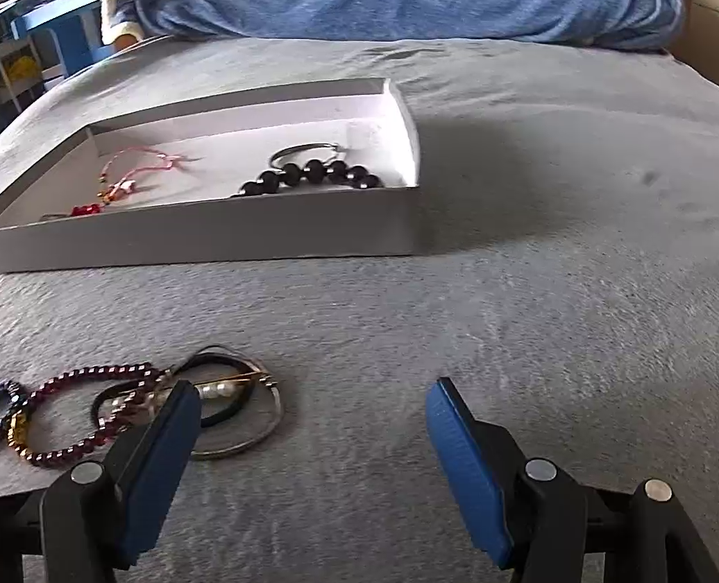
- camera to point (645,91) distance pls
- About 17.7 inches.
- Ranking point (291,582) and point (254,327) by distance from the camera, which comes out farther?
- Point (254,327).
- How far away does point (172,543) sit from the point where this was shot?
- About 4.1 inches.
